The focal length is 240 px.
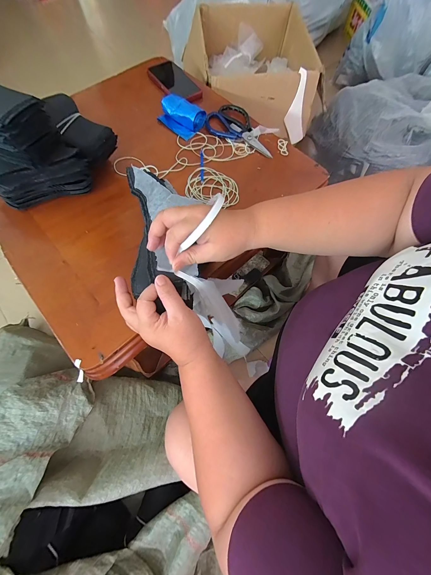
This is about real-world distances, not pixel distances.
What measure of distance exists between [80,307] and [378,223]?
435 mm

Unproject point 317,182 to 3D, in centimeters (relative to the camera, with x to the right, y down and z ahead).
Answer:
(22.0, -22.6, 50.8)

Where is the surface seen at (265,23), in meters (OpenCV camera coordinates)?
(0.170, -0.900, 0.806)

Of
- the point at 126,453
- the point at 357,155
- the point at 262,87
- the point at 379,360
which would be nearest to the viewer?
the point at 379,360

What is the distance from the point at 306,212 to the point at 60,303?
1.293ft

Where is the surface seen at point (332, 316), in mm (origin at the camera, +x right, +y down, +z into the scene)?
(141, 35, 285)

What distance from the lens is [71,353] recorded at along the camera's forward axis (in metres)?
0.358

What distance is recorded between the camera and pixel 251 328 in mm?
685

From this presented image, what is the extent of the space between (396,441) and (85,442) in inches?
24.41

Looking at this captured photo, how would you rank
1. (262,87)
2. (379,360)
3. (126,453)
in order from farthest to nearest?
(262,87)
(126,453)
(379,360)

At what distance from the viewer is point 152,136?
0.549m

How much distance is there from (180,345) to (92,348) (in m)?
0.170

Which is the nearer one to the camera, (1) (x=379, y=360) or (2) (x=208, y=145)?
(1) (x=379, y=360)

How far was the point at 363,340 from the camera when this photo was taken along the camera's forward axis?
0.699 ft

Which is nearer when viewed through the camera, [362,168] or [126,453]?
[126,453]

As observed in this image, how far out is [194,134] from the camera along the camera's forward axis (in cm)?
55.9

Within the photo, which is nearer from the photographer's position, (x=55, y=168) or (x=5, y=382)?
(x=55, y=168)

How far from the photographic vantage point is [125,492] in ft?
1.502

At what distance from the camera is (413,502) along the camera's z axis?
0.131 meters

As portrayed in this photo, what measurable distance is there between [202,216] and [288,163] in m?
0.362

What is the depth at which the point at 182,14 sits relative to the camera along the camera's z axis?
1179mm

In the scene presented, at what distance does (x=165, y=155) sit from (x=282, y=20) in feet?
2.440

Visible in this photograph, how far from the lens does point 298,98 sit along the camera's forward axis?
692 millimetres
